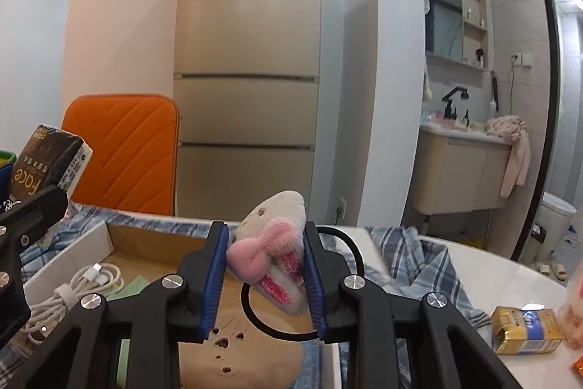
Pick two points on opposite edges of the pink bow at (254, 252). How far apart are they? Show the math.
Real span ≈ 2.8 cm
Edges: (226, 256), (300, 246)
Span in pixels = √((300 − 226)² + (256 − 246)²) = 75 px
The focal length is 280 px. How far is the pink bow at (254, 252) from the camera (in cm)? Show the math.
Depth = focal length × real span ÷ span in pixels = 280 × 2.8 ÷ 75 = 10.5 cm
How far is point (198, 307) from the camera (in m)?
0.069
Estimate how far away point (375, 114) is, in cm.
104.3
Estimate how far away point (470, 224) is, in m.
1.641
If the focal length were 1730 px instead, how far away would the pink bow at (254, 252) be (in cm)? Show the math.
Depth = focal length × real span ÷ span in pixels = 1730 × 2.8 ÷ 75 = 64.6 cm
